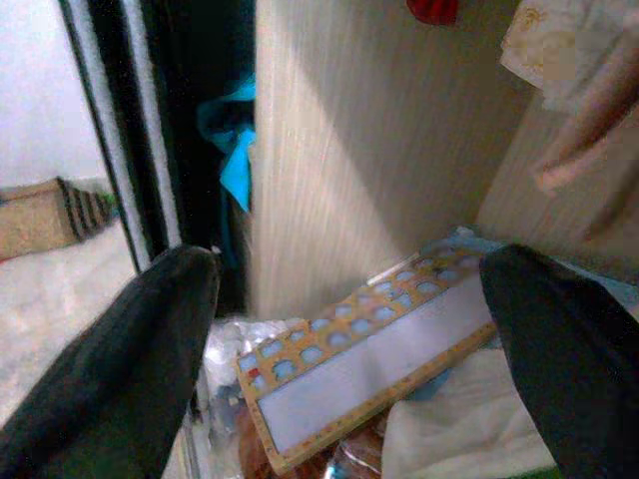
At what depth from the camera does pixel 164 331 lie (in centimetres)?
6.8

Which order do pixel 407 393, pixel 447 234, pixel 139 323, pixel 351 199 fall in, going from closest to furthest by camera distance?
pixel 139 323
pixel 407 393
pixel 351 199
pixel 447 234

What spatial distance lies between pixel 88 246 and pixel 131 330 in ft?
3.838

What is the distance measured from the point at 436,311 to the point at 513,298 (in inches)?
17.98

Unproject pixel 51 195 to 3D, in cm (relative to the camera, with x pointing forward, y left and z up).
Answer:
(107.8, 71.5, 11.3)

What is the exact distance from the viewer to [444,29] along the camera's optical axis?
1.345ft

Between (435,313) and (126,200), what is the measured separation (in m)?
0.383

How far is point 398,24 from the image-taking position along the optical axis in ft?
1.254

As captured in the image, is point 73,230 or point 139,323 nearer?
point 139,323

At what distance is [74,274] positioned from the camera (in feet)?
3.288

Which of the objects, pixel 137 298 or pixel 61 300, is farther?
pixel 61 300

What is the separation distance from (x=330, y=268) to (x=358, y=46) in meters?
0.292

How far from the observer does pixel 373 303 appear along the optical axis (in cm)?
55.4

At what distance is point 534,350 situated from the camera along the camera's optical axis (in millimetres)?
80

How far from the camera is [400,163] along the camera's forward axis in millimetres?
497

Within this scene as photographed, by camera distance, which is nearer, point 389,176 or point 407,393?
point 407,393

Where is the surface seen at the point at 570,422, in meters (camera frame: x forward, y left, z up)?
(0.070, -0.043, -0.032)

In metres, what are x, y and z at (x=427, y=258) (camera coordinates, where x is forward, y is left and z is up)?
(0.621, -0.165, -0.033)

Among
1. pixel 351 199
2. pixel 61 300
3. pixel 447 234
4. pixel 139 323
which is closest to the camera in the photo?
pixel 139 323

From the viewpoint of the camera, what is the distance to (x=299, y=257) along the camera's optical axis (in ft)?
1.723

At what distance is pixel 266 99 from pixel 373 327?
304 millimetres

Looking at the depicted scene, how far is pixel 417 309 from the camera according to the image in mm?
529

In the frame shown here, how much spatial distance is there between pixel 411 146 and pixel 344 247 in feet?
0.519
